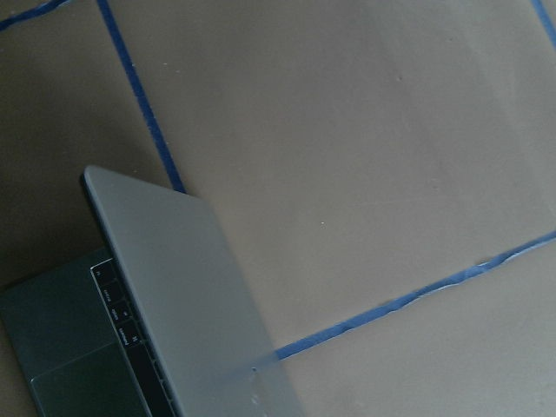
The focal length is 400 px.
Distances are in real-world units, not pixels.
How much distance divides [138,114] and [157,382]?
254 millimetres

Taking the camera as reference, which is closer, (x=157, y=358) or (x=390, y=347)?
(x=157, y=358)

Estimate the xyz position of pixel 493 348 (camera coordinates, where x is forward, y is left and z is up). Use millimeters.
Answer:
(373, -198, -128)

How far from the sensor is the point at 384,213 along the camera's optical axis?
0.39 meters

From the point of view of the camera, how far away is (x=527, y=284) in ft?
1.24

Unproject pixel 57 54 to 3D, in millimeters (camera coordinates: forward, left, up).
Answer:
(401, 220, 156)

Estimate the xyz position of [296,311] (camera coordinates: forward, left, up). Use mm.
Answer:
(378, -17, -94)

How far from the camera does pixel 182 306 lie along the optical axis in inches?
8.30

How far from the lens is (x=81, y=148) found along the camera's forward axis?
0.39m

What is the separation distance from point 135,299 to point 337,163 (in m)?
0.26

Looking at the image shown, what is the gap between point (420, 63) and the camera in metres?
0.40

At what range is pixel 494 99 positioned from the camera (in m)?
0.39

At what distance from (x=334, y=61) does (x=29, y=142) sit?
310 mm

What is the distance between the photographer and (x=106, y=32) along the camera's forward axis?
0.40 metres

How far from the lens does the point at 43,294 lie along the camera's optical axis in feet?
1.24

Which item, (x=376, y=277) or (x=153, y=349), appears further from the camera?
(x=376, y=277)

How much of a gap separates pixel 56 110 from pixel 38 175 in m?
0.07

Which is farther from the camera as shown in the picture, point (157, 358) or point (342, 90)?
point (342, 90)

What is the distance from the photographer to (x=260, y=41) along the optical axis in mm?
401

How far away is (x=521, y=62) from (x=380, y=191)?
0.625ft

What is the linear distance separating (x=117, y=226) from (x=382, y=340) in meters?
0.28
